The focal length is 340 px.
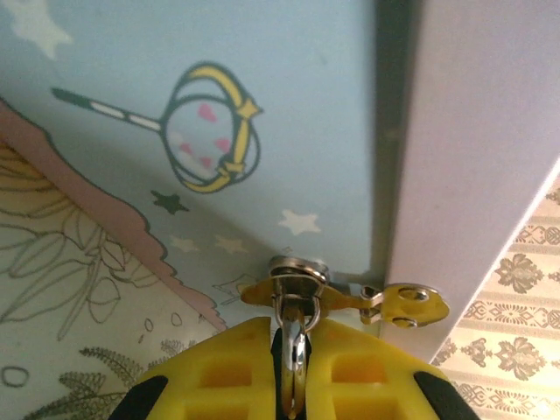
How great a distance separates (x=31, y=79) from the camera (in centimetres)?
4.1

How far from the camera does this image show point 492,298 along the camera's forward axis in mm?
594

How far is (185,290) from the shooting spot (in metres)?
0.096

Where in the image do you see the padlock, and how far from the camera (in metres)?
(296, 359), 0.066 metres

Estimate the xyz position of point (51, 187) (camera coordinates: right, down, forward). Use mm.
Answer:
(-43, -4, 62)

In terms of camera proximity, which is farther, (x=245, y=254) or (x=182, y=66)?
(x=245, y=254)

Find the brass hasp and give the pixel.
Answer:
(411, 304)

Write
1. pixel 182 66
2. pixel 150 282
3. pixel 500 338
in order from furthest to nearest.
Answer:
pixel 500 338
pixel 150 282
pixel 182 66

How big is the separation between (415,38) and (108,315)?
80 millimetres

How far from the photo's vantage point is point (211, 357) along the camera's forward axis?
71mm

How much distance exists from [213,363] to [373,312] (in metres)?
0.037

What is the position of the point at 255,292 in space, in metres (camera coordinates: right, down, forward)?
(-0.006, 0.018, 0.076)

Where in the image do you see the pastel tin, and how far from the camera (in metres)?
(262, 96), 0.038 metres

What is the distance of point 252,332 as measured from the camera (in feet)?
0.267

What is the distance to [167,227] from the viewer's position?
0.065 meters

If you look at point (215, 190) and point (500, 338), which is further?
point (500, 338)

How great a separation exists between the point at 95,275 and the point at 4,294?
18mm

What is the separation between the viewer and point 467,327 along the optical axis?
0.594 m

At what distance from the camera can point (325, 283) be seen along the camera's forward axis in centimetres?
7.0

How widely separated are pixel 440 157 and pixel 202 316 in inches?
3.93
